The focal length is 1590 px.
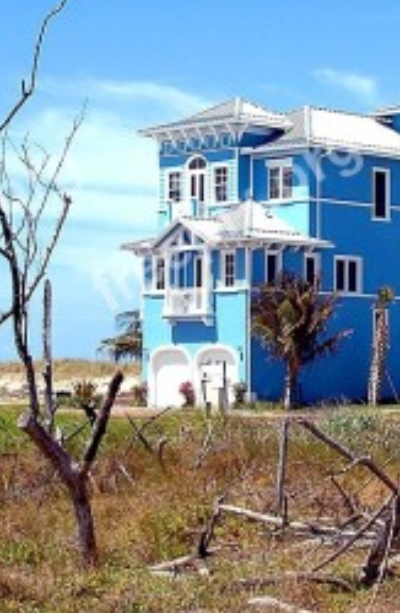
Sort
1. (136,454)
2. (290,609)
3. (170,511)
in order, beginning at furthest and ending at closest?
1. (136,454)
2. (170,511)
3. (290,609)

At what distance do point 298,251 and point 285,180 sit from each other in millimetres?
3016

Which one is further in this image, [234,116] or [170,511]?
[234,116]

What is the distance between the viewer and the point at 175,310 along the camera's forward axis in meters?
55.2

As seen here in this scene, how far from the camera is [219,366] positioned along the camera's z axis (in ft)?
177

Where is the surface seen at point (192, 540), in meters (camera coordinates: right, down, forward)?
(-0.07, 2.14, 14.56)

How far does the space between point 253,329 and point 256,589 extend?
3990 cm

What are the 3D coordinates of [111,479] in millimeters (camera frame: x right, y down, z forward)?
(-1021, 2005, 18503)

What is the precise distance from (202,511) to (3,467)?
334 cm

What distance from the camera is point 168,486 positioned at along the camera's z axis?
17.8m

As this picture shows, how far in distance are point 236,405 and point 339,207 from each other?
9583 mm

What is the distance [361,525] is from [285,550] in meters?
0.71

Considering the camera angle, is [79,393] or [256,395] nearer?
[79,393]

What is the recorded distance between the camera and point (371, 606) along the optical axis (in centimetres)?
1125

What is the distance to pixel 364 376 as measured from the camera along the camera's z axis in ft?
183

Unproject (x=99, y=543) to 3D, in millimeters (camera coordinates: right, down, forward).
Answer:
(-936, 2208, 14891)

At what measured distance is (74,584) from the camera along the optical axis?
41.1 ft

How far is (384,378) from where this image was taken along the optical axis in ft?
179

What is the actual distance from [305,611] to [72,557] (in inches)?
135

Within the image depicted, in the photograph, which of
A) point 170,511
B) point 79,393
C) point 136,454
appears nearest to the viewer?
point 170,511

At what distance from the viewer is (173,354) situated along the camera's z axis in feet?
184

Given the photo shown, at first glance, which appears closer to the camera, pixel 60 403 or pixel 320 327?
pixel 60 403

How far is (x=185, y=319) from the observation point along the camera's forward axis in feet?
182
